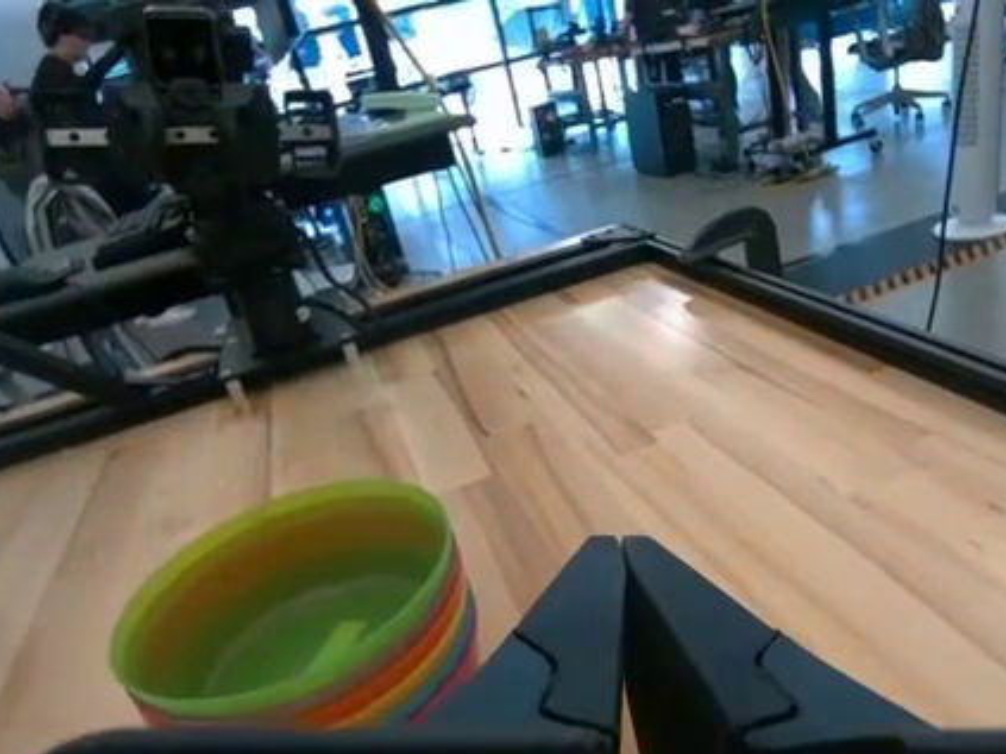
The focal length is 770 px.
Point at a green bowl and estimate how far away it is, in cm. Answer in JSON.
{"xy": [288, 602], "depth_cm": 31.7}
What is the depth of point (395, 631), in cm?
24.0
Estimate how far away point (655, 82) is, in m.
4.794
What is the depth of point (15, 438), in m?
0.665
